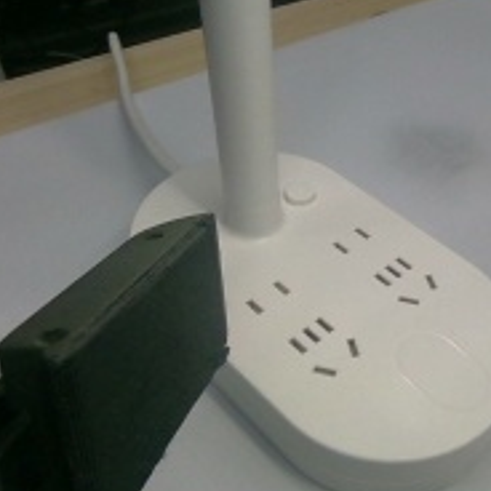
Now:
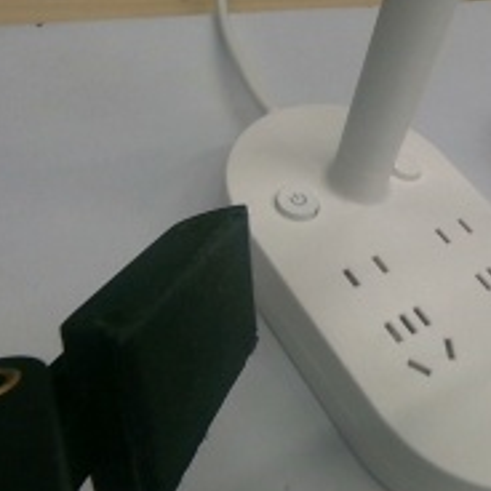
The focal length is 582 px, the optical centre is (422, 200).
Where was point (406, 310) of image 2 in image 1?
[310, 323]
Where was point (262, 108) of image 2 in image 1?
[166, 171]
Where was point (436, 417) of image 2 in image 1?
[343, 411]
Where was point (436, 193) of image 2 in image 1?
[332, 210]
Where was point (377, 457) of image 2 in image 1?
[304, 460]
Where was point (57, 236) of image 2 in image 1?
out of view
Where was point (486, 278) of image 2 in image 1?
[386, 276]
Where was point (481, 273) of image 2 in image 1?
[380, 272]
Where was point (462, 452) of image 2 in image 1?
[370, 436]
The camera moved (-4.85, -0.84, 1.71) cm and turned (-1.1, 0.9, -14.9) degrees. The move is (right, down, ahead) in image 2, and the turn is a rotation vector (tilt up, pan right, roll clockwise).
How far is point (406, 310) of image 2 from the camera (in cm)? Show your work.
Match in image 1: (310, 323)
Lens distortion: small
Corrected for the turn = (310, 323) rotated by (1.1, -0.9, 14.9) degrees = (275, 278)
Shift in x = 275 - 406 = -131 px
Pixels from centre = 275 - 422 = -147 px
Depth = (focal length × move right - pixels from centre × move ahead) / shift = (582 × (-4.85) - (-147) × 1.71) / (-131) = (-2822.7 - (-251.37)) / (-131) = -2571.33 / (-131) = 19.6 cm
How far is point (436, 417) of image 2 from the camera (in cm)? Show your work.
Match in image 1: (343, 411)
Lens distortion: small
Corrected for the turn = (343, 411) rotated by (1.1, -0.9, 14.9) degrees = (284, 371)
Shift in x = 284 - 436 = -152 px
Pixels from centre = 284 - 422 = -138 px
Depth = (focal length × move right - pixels from centre × move ahead) / shift = (582 × (-4.85) - (-138) × 1.71) / (-152) = (-2822.7 - (-235.98)) / (-152) = -2586.72 / (-152) = 17.0 cm
